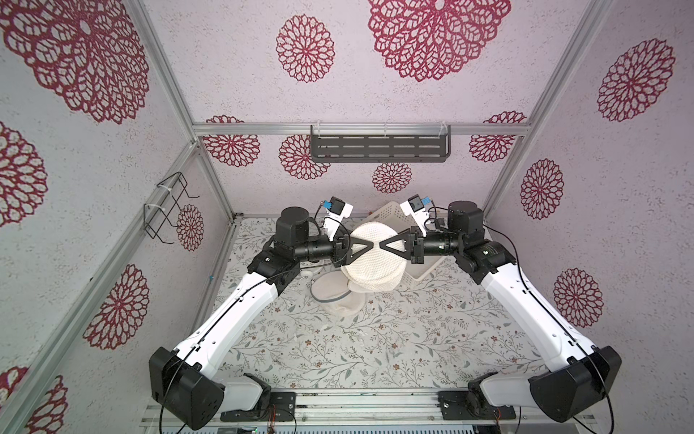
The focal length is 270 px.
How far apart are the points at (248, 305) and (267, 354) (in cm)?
45.7
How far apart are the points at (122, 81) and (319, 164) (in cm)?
62.1
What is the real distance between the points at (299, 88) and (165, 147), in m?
0.46
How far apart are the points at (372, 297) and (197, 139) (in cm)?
84.2
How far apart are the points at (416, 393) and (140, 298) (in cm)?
82.6
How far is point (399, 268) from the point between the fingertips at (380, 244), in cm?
7.5
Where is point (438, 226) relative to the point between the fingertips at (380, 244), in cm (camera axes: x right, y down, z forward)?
12.4, -4.1, -5.6
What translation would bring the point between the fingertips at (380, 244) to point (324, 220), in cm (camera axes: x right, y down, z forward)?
-13.1, -5.4, -6.1
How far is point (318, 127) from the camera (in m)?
0.93
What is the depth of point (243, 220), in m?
1.24
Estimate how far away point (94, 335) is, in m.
0.60
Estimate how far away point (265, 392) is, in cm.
66.0
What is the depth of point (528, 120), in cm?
94.3
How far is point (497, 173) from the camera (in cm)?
111.9
